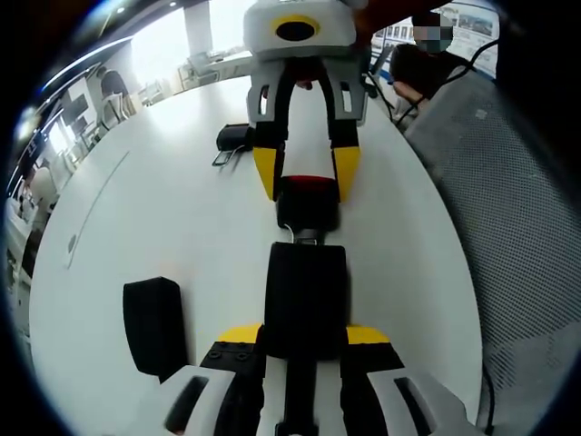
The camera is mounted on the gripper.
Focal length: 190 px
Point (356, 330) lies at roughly 91 mm from the camera.
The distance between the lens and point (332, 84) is 119 mm.
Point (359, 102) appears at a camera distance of 122 mm.
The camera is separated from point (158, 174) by 217 mm.
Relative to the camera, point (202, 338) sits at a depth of 116 mm.
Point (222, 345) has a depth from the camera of 77 mm.
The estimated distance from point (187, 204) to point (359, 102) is 194 mm.
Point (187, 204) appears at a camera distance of 183 mm.
